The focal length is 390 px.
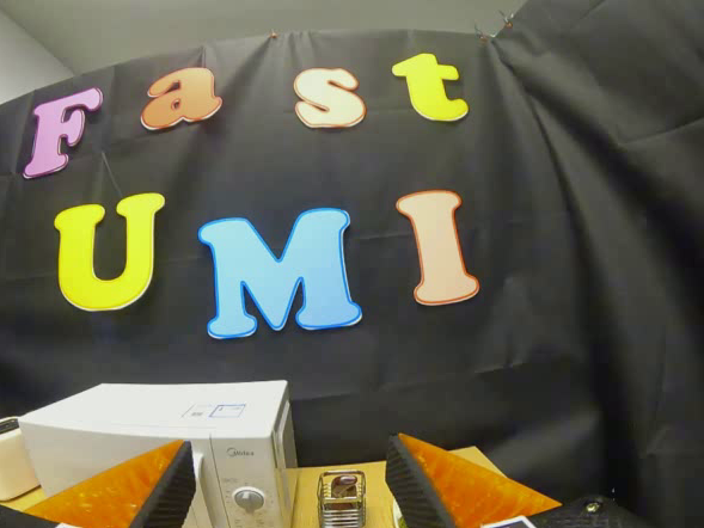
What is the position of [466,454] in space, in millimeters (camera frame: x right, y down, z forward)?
(278, 476, 742)

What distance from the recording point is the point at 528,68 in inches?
35.31

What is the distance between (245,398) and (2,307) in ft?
2.583

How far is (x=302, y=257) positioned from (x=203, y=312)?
0.873 ft

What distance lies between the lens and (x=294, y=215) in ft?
2.858

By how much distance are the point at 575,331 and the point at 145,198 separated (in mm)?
1124

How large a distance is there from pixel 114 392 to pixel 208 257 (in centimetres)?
40.2

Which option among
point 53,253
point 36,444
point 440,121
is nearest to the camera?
point 36,444

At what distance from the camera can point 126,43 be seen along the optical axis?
1.864m

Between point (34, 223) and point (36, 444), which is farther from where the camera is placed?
point (34, 223)

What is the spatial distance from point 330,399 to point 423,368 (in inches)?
8.77

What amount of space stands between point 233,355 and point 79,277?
45.6 centimetres

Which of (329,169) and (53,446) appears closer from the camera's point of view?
(53,446)

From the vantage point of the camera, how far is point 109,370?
743 mm

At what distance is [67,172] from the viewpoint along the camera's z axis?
2.690ft

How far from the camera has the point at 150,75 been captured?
0.919 metres

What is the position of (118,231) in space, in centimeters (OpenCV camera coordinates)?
(-56.8, -10.1, 81.4)

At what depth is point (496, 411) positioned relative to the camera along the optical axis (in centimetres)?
80.7

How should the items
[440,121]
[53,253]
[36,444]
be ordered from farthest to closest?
[440,121] > [53,253] > [36,444]

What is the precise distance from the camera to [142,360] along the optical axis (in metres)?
0.762

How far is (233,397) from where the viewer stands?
0.574 metres

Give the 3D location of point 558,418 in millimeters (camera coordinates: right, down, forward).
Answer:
(529, 411, 777)
